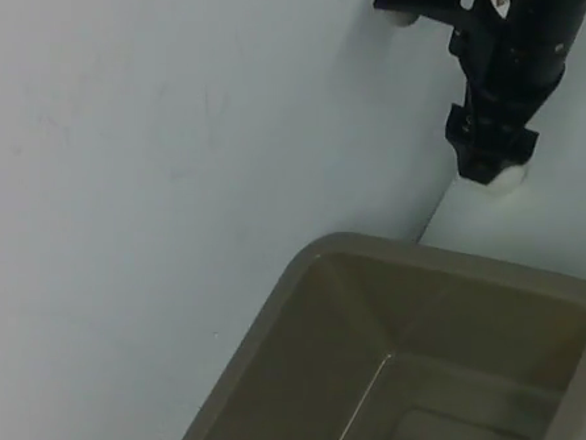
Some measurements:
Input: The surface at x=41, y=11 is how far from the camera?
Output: 57.2 centimetres
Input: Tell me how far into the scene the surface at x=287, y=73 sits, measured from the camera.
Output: 70.2 centimetres
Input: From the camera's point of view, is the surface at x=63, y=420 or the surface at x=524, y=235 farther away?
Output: the surface at x=524, y=235
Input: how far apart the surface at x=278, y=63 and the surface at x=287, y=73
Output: 1.0 centimetres
